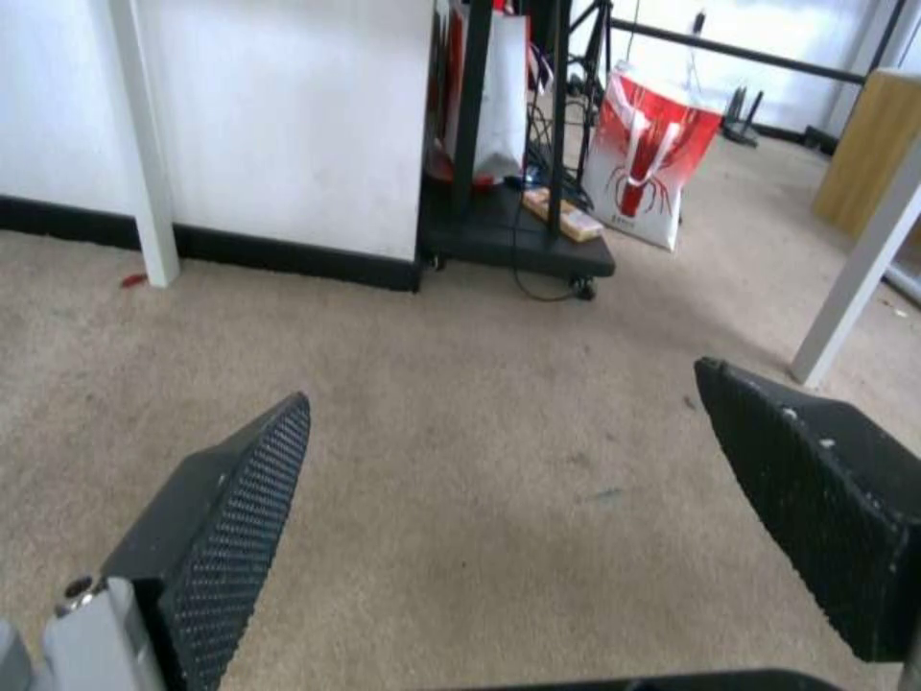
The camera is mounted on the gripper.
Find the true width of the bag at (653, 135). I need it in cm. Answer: 25.2 centimeters
